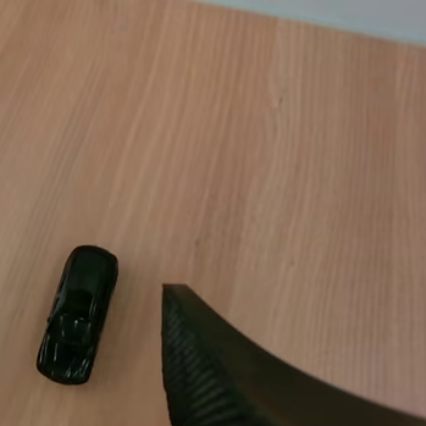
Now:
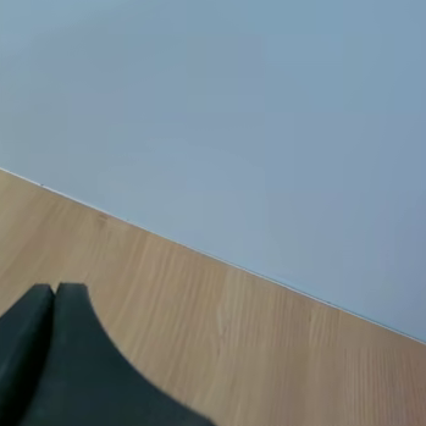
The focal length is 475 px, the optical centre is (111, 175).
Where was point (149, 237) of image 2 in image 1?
[168, 2]
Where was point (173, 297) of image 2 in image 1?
[209, 71]
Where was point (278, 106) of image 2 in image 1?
out of view
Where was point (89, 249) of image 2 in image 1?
[91, 32]
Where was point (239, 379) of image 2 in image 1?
[306, 155]
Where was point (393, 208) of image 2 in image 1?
out of view
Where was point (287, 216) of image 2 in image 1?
out of view
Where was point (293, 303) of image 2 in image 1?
[371, 51]
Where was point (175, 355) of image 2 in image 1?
[219, 141]
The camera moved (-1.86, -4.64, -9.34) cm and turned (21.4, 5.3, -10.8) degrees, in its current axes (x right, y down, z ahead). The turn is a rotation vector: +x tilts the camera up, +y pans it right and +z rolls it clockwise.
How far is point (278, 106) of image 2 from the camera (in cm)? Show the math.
Match in image 1: out of view, so can't triangulate
Estimated depth ~ 34.7 cm
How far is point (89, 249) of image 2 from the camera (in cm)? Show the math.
Match in image 1: (91, 32)
Lens distortion: small
Corrected for the turn = (91, 32) rotated by (-21.4, -5.3, 10.8) degrees = (58, 207)
Parallax in y = 207 - 249 = -42 px
Pixels from centre = 207 - 175 = 32 px
Depth = (focal length * move down - pixels from centre * move ahead) / parallax = (475 * (-4.64) - 32 * (-9.34)) / (-42) = (-2204 - (-298.88)) / (-42) = -1905.12 / (-42) = 45.4 cm
